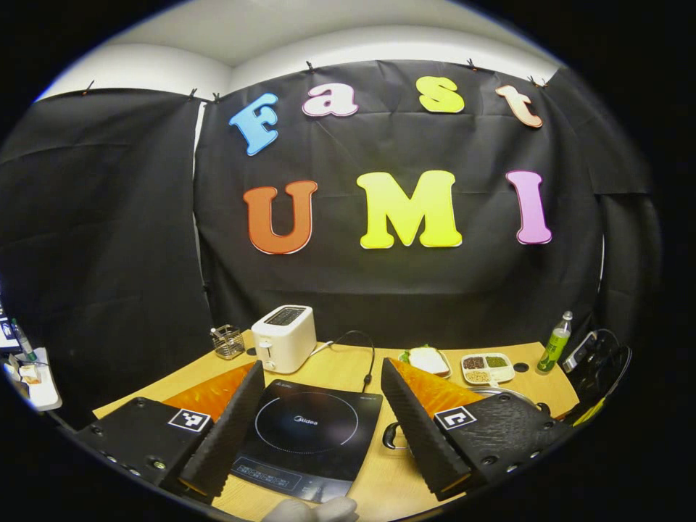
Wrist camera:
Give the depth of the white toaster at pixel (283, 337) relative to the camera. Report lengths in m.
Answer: 0.548
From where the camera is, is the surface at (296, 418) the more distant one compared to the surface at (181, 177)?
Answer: No.
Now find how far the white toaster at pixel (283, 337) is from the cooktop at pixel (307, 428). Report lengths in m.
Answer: 0.276
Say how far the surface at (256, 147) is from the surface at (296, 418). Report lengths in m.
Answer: 1.056
